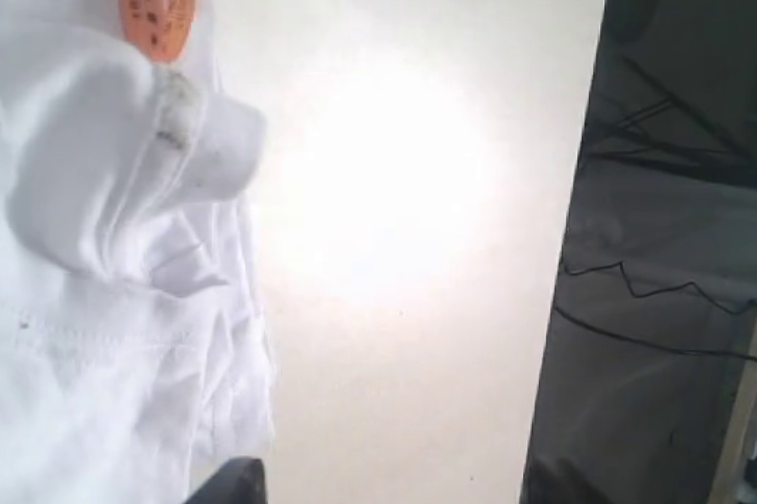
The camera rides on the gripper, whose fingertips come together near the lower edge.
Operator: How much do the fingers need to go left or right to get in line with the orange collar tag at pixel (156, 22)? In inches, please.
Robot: 2.3 inches to the left, roughly.
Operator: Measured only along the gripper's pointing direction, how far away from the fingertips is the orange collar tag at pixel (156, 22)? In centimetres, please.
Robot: About 9.3 centimetres.
